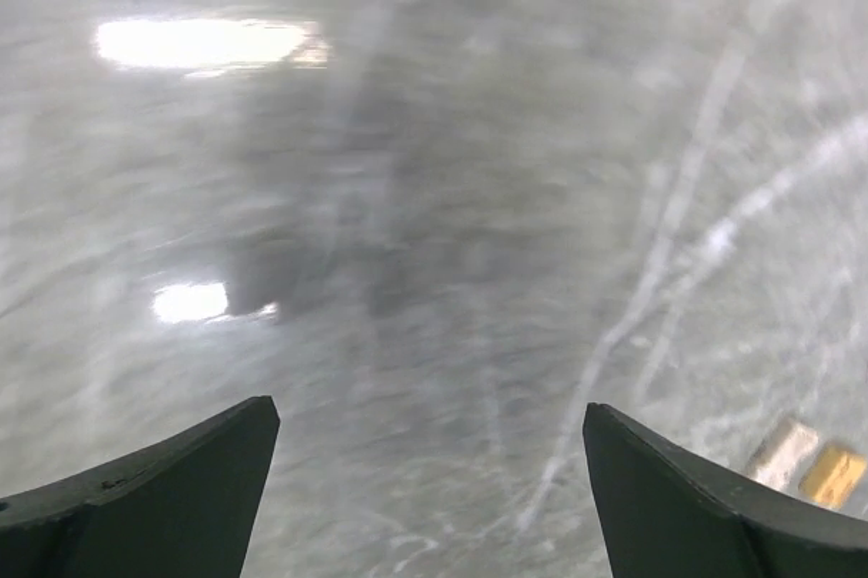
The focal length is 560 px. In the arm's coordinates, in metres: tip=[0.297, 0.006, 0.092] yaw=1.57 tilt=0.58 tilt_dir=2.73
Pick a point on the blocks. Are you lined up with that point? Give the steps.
Blocks: pixel (833, 477)
Going straight down, the gripper lands at: (386, 321)
Offset right in the image ≈ 0.245 m
Offset up in the image ≈ -0.104 m
Image right, in the arm's axes = (cos(yaw), sin(yaw)) = (cos(1.57), sin(1.57)) = (0.001, 1.000)
Image up, in the arm's axes = (-sin(yaw), cos(yaw)) = (-1.000, 0.001)
Move = offset right × image right + offset up × image up = 0.245 × (0.001, 1.000) + (-0.104) × (-1.000, 0.001) = (0.104, 0.245) m
Target = tip + move = (0.297, 0.006) + (0.104, 0.245) = (0.401, 0.251) m
Length of the move = √(0.104² + 0.245²) = 0.266 m
Lined up (within 0.02 m)? 0.266 ≥ 0.02, so no
